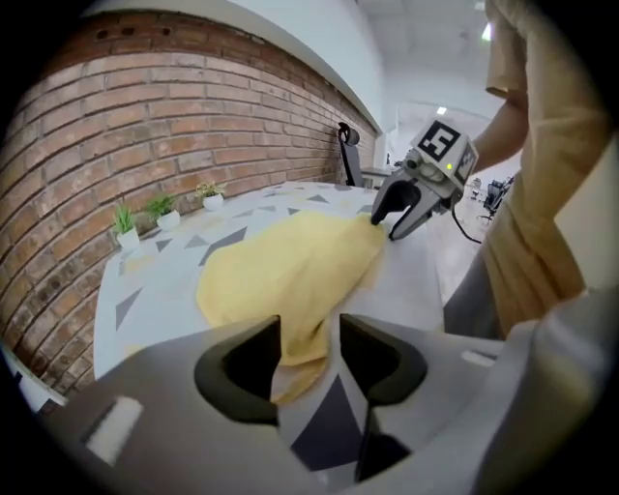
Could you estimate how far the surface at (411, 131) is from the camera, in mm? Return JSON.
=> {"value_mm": 2955}
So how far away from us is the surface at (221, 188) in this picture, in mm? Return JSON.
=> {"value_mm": 381}
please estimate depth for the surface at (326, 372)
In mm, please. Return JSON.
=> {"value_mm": 82}
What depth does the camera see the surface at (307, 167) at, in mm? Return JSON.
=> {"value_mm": 824}
